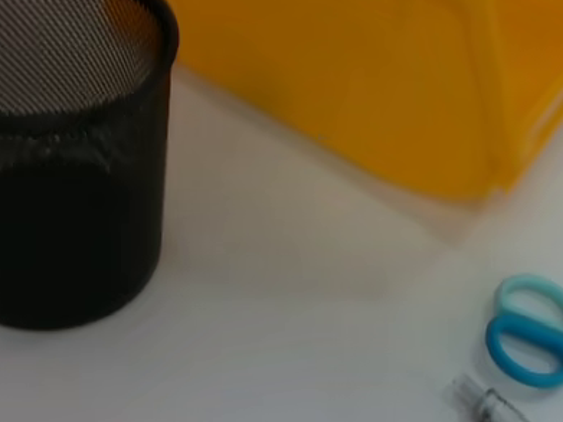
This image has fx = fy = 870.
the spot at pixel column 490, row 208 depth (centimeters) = 38.9
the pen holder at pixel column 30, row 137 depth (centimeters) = 24.4
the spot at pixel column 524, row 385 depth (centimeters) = 32.4
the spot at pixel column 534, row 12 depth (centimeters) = 41.5
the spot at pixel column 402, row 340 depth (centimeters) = 33.3
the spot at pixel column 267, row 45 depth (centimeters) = 37.4
